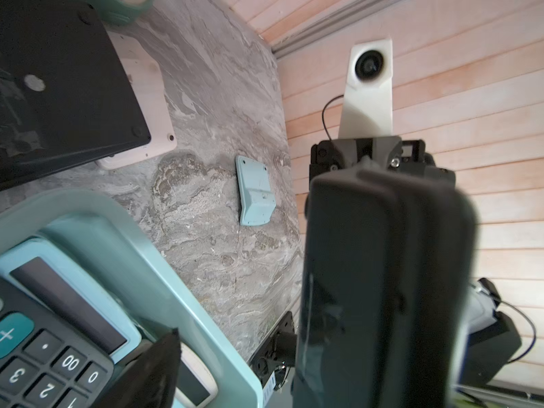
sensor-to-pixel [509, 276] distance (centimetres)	60.7
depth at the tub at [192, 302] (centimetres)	18.7
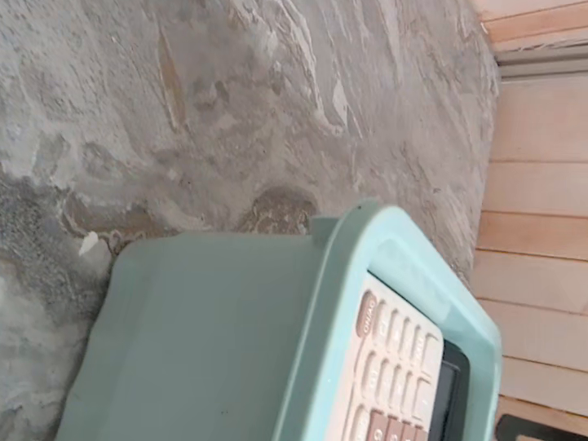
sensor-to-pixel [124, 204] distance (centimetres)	27.2
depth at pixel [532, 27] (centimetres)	76.5
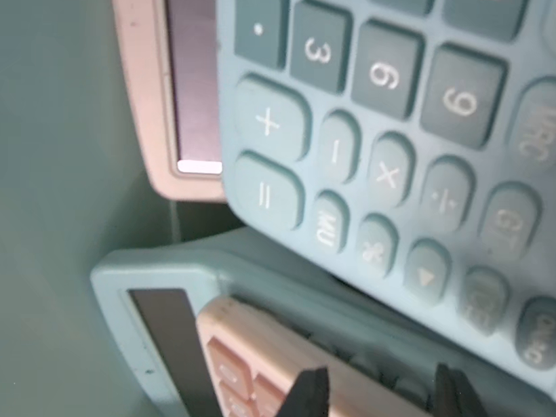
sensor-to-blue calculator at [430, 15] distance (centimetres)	7.9
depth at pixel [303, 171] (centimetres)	11.5
